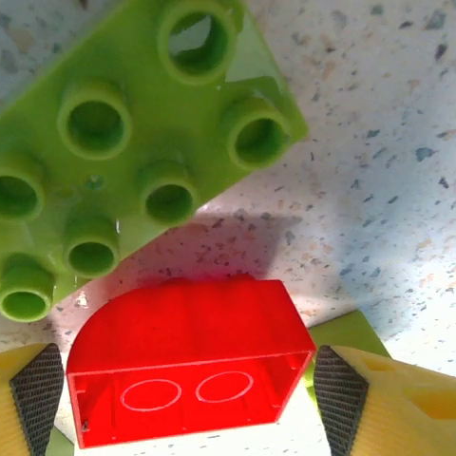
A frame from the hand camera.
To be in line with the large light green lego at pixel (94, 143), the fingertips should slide 0.013 meters left.
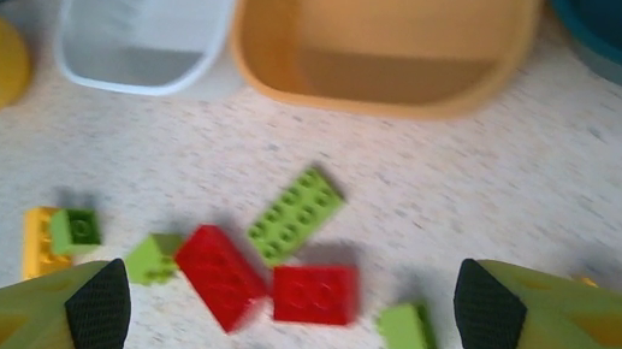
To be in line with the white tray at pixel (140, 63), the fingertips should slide 0.126 meters left.
